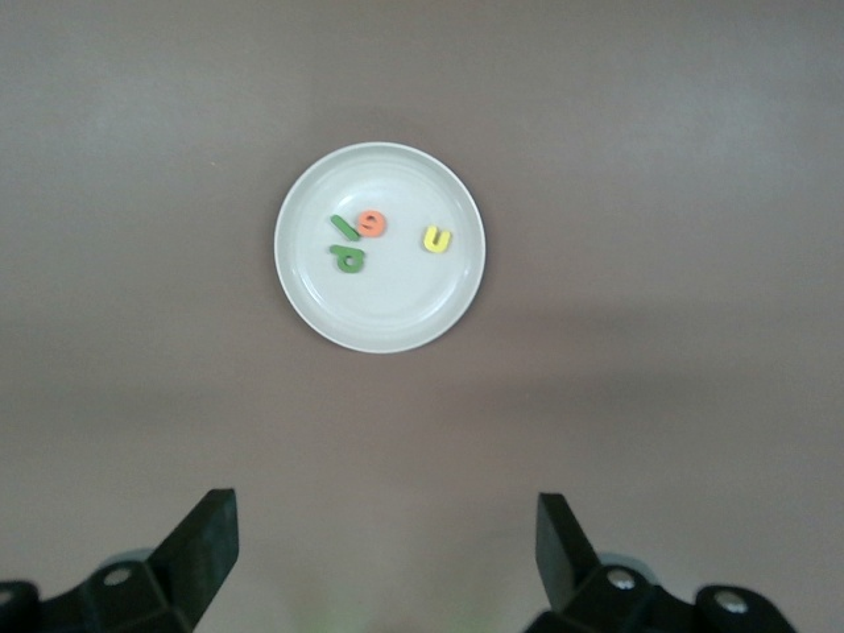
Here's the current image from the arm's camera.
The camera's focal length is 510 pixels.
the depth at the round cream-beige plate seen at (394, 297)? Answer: The round cream-beige plate seen at (394, 297) sits 0.514 metres from the camera.
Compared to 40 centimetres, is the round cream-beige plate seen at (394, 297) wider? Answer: Nope
